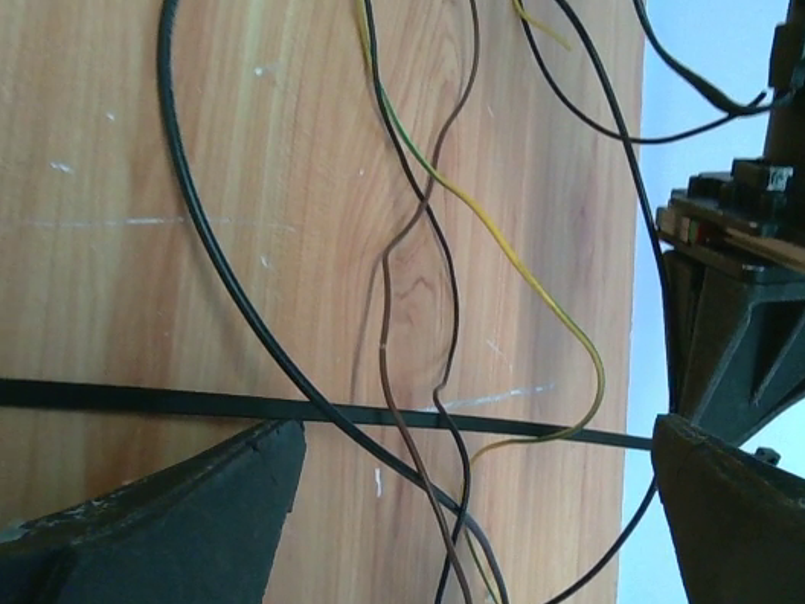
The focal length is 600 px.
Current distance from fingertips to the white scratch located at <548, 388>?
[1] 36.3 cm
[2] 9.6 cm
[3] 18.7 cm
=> 3
